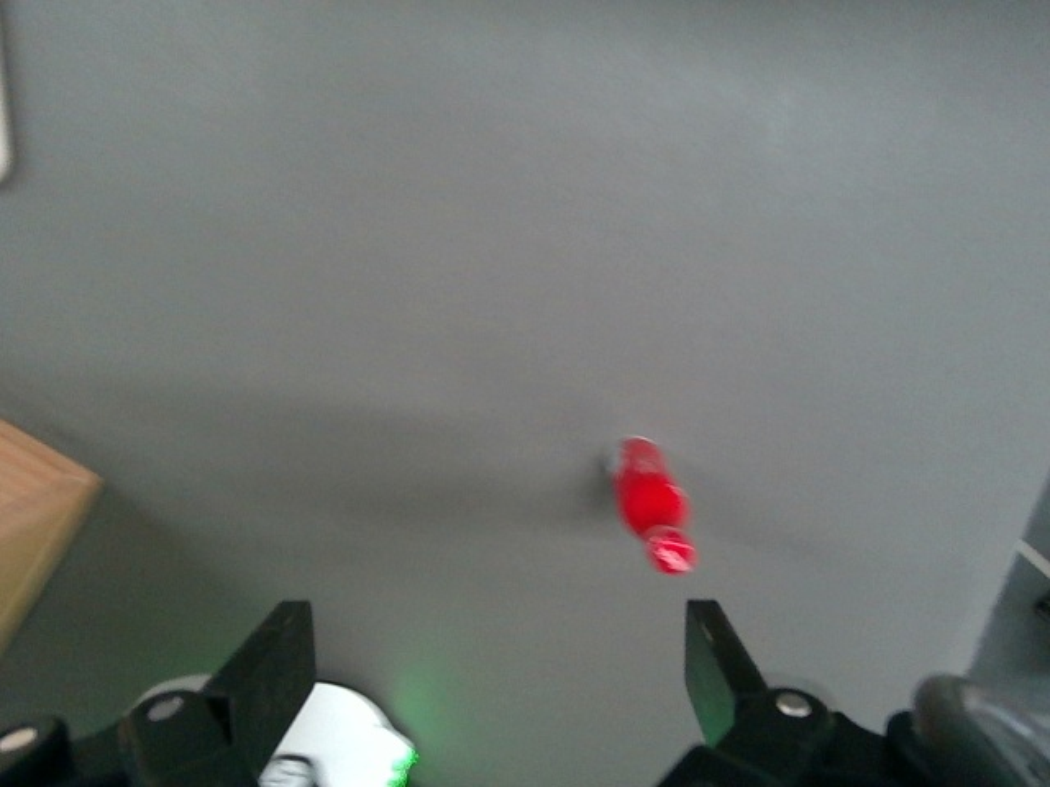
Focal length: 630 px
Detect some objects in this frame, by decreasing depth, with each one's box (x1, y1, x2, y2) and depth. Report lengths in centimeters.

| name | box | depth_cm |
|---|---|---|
| wooden box | [0, 421, 102, 654] | 55.2 |
| red bottle | [612, 436, 697, 574] | 48.2 |

